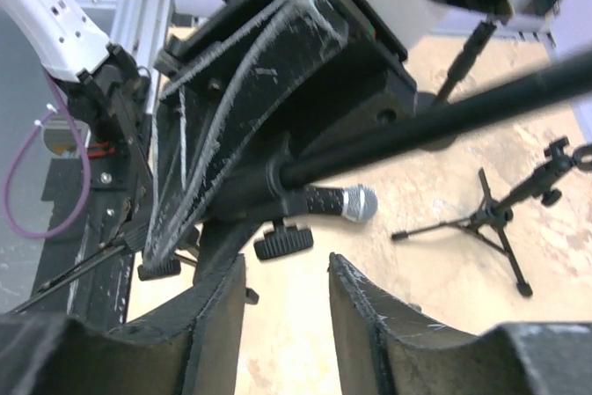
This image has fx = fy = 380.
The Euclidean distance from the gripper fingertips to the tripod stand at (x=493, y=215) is 41.2 cm.
